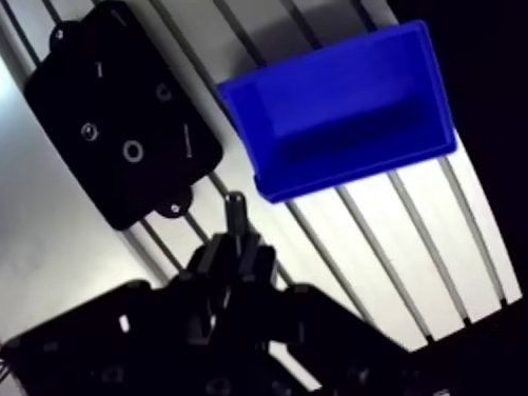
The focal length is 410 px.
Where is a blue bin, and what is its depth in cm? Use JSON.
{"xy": [341, 117], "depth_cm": 35.8}
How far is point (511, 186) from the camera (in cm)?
126.0
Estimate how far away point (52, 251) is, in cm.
42.3
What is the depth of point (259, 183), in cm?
34.3
